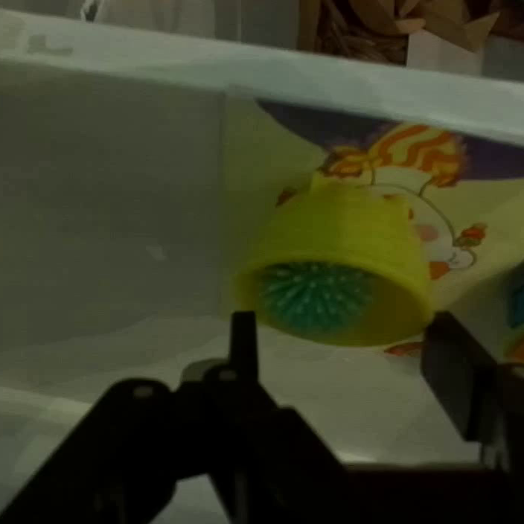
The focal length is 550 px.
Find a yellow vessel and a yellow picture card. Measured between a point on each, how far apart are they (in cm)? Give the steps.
Yellow vessel: at (341, 231), depth ≈ 14.9 cm
Yellow picture card: at (510, 193), depth ≈ 15.3 cm
Difference in the image plane ≈ 4.9 cm
Depth difference = 15.3 - 14.9 = 0.4 cm
Distance = sqrt(difference in the image plane^2 + depth difference^2) = sqrt(4.9^2 + 0.4^2) = 4.9 cm
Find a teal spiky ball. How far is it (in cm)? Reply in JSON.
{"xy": [317, 298], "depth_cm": 16.7}
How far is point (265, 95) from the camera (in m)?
0.143
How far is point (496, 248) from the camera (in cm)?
17.5
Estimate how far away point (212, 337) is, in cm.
27.9
